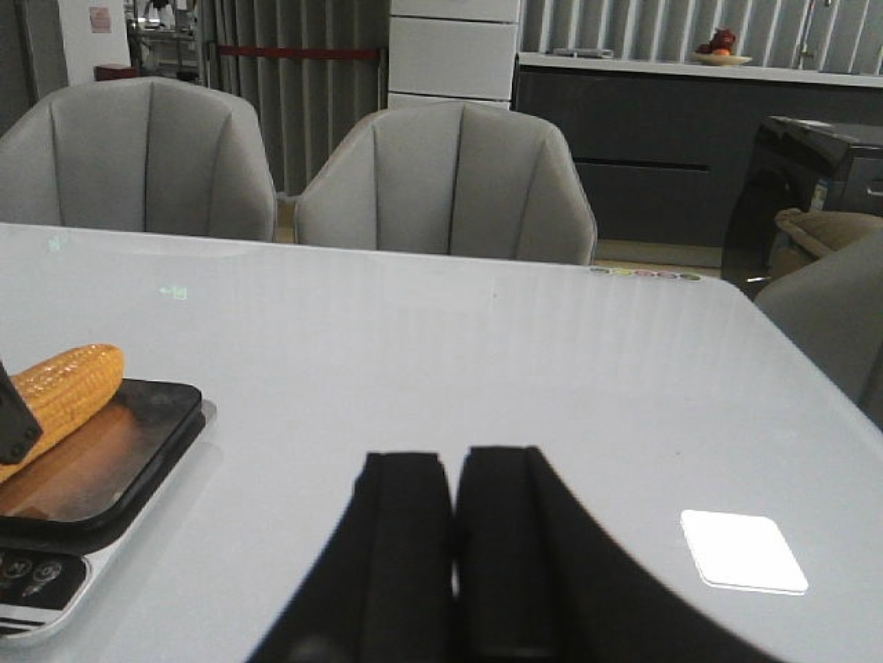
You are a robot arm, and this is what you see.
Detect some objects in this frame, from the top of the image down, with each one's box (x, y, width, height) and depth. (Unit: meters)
gray chair: [0, 77, 276, 163], 1.173 m
gray chair: [295, 102, 301, 163], 1.171 m
gray chair: [756, 231, 127, 197], 0.740 m
silver electronic scale: [0, 365, 212, 281], 0.336 m
black tray: [0, 380, 206, 174], 0.349 m

